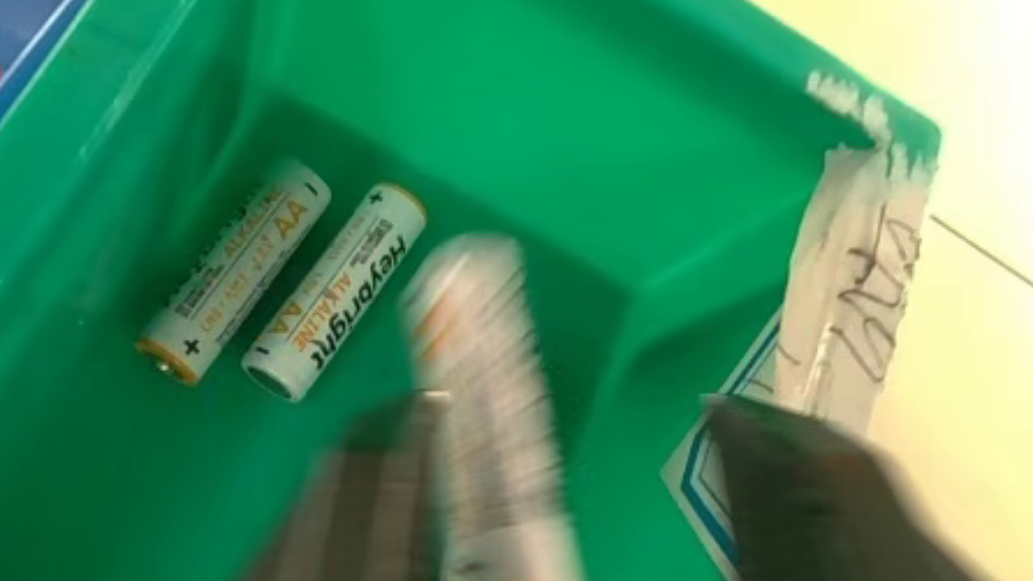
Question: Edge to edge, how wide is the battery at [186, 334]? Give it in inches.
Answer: approx. 0.6 inches

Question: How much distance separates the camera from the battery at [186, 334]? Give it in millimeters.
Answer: approx. 184 millimeters

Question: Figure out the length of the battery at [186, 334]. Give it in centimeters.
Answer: approx. 5.4 centimeters

